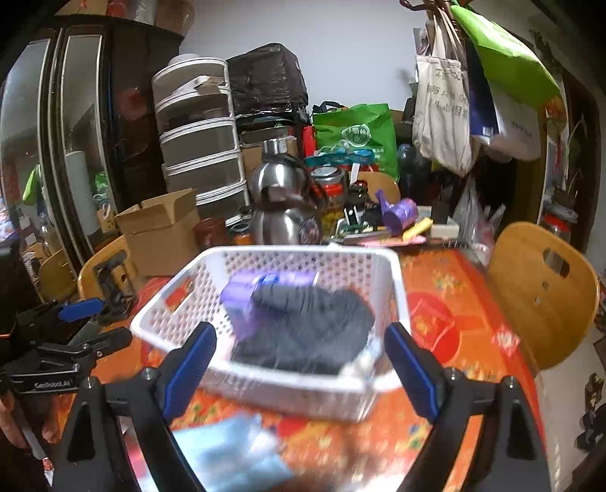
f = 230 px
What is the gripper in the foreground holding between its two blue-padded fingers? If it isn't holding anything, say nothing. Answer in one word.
Nothing
Between the dark grey cloth at column 311, row 329 and the cardboard box at column 163, row 231, how much farther out is the latter? A rough figure will do.
about 10 inches
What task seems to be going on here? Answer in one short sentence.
Items seem to be getting sorted into or out of a basket on a table.
Say the depth of the white perforated basket at column 288, row 394. A rough figure will do.
about 7 inches
the depth at the spot at pixel column 281, row 149? A rough figure will do.
about 17 inches
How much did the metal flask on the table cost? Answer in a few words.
Can't tell from the photo.
